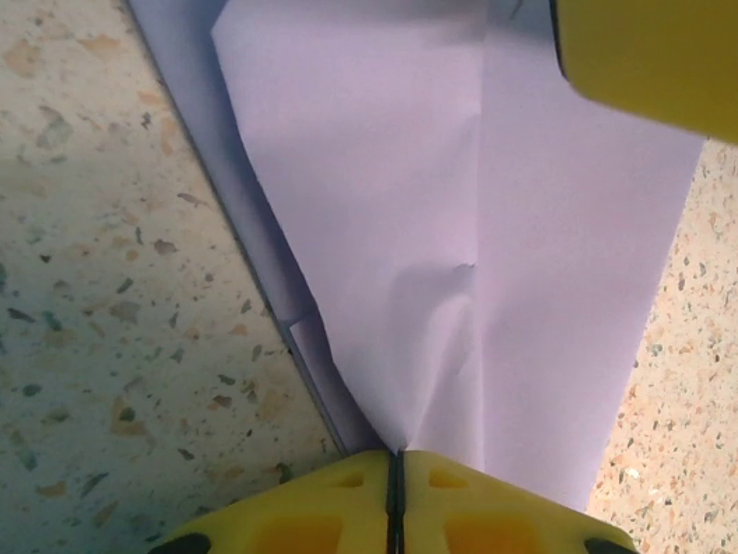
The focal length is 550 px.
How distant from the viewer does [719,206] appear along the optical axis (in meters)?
0.141

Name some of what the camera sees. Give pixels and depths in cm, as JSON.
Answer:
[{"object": "half-folded lavender paper", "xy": [501, 253], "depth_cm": 10.5}]

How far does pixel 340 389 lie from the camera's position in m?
0.090

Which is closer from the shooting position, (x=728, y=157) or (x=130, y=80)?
(x=130, y=80)

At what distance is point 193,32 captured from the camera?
7.7 cm

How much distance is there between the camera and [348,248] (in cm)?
8.8

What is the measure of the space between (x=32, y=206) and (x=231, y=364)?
0.109 feet

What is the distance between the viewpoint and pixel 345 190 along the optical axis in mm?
87

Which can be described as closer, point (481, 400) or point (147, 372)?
point (147, 372)

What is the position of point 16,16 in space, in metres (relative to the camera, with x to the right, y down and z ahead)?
(-0.043, -0.032, 0.067)

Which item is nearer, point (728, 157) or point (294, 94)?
point (294, 94)

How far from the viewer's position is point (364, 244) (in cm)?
8.9

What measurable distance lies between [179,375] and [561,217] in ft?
0.259

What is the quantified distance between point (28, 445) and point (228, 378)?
2.6 cm

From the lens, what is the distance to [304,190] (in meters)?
0.084

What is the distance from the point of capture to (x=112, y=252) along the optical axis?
2.89 inches

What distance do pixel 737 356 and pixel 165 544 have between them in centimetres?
15.5

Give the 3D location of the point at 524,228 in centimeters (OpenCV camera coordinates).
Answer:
(3.1, -1.0, 10.7)
